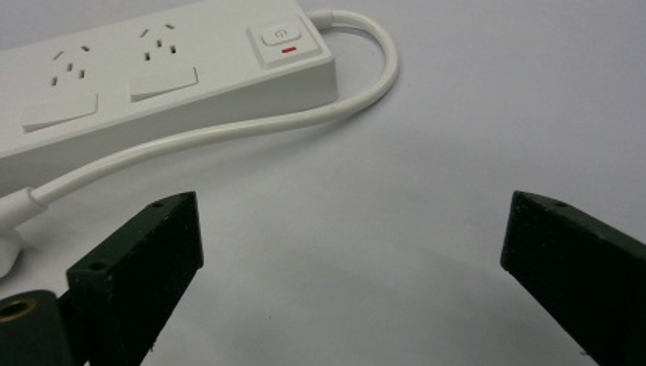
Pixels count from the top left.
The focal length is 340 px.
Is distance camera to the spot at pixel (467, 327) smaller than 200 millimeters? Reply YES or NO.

YES

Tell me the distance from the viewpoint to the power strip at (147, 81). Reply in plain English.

I'd estimate 149 millimeters.

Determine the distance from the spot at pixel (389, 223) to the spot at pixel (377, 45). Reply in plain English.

roughly 116 millimeters

